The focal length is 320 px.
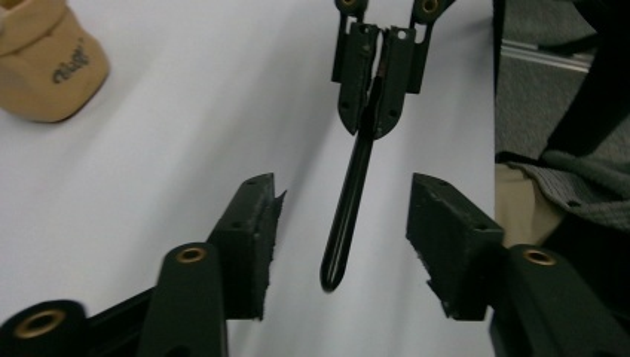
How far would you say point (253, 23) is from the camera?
12.09 inches

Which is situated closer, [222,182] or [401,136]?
[222,182]

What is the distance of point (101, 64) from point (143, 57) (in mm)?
35

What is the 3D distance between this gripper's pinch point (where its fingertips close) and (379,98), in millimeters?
42

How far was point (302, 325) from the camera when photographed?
186mm

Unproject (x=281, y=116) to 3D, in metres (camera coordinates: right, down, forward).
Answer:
(-0.027, -0.049, 0.255)

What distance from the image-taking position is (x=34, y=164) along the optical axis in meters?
0.23

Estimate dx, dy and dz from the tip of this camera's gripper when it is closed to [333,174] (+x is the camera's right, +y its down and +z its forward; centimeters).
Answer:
(0.4, -1.0, 11.8)

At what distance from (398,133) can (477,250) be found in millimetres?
188

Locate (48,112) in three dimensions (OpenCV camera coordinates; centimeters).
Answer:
(-19.6, -4.9, 23.4)

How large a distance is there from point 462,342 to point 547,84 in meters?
1.25

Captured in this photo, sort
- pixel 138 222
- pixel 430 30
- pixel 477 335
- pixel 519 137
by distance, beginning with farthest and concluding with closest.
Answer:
pixel 519 137 > pixel 138 222 > pixel 477 335 > pixel 430 30

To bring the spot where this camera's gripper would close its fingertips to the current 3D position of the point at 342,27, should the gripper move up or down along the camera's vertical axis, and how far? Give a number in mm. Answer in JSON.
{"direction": "up", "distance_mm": 65}

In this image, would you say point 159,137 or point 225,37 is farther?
point 225,37

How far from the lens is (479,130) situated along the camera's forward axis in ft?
0.83

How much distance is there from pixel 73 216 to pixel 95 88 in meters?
0.11

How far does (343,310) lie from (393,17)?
0.892 ft

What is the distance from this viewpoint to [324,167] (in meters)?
0.23

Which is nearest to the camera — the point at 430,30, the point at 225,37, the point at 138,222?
the point at 430,30

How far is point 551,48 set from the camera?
1163mm

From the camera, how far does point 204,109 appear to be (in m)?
0.26

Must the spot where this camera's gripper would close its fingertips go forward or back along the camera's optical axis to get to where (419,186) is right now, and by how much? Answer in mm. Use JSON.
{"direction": "back", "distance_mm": 19}

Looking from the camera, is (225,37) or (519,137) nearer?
(225,37)

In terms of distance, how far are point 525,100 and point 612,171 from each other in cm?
88.3

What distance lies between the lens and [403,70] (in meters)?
0.12

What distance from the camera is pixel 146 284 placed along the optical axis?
0.20m

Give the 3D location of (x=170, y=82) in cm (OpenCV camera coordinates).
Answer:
(-12.2, -8.1, 27.0)
